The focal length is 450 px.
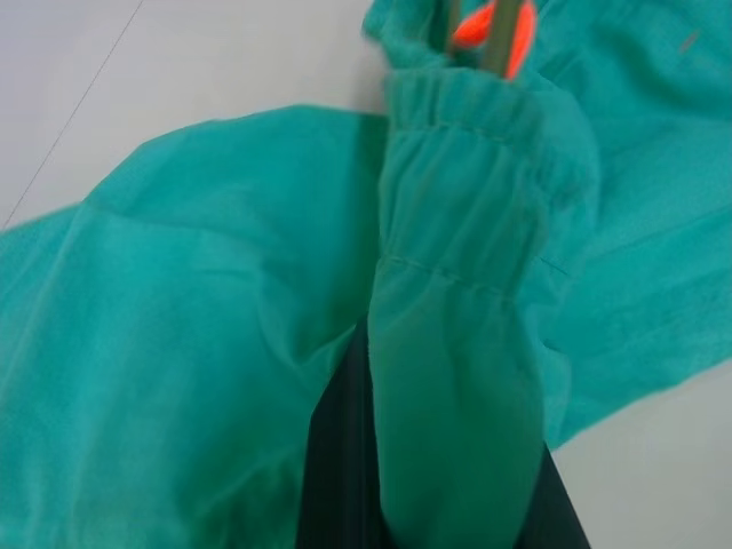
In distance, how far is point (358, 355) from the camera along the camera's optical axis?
0.067 meters

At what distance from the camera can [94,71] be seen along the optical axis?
0.283 m

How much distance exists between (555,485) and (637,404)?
113mm

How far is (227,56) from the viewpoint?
282 mm

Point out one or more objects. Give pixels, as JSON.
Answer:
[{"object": "gathered waistband", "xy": [480, 172]}]

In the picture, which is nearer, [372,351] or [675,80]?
[372,351]

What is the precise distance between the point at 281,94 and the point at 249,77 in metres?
0.026

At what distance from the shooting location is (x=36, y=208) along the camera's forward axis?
0.772ft

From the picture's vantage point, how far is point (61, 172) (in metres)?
0.247

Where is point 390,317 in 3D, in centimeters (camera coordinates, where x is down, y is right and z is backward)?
(0.6, 0.4, -6.7)

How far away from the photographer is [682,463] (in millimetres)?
159

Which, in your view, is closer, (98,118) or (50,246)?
(50,246)

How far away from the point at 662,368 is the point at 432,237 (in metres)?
0.124

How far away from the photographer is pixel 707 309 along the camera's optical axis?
0.501 feet

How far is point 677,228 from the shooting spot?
0.501ft

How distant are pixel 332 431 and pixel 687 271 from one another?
0.488 feet

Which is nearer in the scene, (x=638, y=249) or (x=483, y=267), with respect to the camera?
(x=483, y=267)

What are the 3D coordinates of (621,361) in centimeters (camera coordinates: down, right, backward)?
(2.8, 8.6, -14.9)
